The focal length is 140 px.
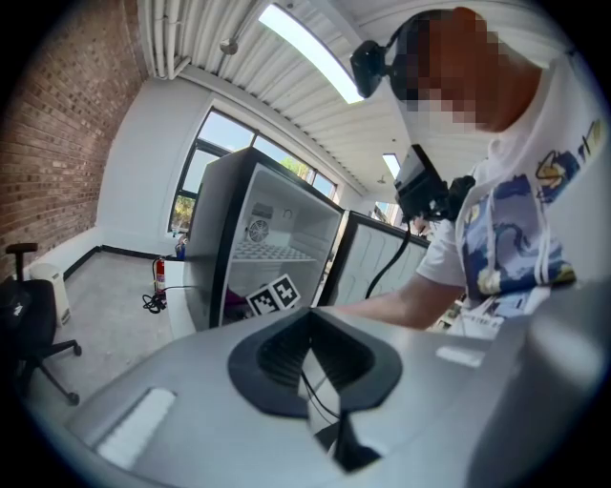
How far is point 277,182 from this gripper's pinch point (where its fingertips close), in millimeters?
250

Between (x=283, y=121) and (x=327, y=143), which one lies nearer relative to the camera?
(x=283, y=121)

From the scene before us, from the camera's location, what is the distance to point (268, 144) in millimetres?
2442

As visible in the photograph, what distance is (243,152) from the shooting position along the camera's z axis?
206 mm

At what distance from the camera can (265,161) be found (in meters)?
0.221

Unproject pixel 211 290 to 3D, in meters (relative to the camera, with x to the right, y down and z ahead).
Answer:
(-0.177, 0.095, 0.222)

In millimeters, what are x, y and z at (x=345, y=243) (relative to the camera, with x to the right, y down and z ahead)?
(125, 18, 482)

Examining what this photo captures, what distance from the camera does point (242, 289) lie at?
51.6 centimetres

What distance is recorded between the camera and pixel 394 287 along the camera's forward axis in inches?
19.45

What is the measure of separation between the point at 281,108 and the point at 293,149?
2.932ft

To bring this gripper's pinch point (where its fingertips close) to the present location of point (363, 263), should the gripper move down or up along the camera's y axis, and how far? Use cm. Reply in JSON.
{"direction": "down", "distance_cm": 4.0}

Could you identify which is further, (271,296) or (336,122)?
(336,122)

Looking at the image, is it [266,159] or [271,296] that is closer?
[266,159]

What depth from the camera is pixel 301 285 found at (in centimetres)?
56.1

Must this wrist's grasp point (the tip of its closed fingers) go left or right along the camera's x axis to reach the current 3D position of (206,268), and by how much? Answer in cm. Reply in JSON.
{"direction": "left", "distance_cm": 21.0}

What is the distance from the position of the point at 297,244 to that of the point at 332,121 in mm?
2307

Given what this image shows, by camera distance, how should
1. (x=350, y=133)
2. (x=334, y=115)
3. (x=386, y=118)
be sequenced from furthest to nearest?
(x=350, y=133) → (x=334, y=115) → (x=386, y=118)

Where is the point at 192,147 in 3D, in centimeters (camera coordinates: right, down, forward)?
(-177.6, -139.4, 159.7)

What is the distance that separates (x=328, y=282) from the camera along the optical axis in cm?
49.4

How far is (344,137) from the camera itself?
2.206m

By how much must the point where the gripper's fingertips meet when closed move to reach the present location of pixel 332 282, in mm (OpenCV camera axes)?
(77, 105, 382)

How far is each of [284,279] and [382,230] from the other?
1.259ft

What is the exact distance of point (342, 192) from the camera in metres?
3.761

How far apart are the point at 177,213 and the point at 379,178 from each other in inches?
168.81

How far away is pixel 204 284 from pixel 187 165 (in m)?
2.498

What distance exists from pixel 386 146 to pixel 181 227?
3.683m

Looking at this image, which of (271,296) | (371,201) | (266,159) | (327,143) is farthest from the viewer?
(371,201)
